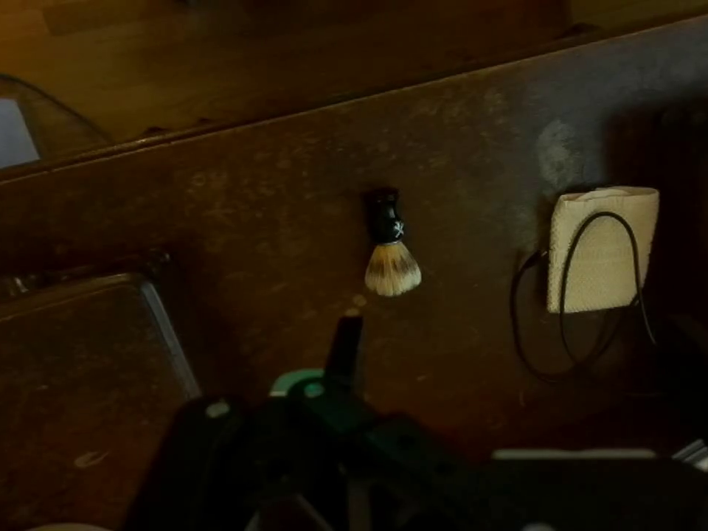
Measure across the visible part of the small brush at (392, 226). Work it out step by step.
Physical span ≈ 10.8 cm
Edge pixels: (392, 188), (392, 296)
Apparent span = 296 − 188 = 108 px
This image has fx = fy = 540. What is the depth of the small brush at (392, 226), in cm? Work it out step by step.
Distance from the camera = focal length × physical span / apparent span = 540 × 10.8 / 108 = 54.0 cm
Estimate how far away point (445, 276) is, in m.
0.596
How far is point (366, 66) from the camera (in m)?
1.016
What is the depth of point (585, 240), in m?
0.588
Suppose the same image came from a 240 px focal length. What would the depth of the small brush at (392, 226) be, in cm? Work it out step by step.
Distance from the camera = focal length × physical span / apparent span = 240 × 10.8 / 108 = 24.0 cm
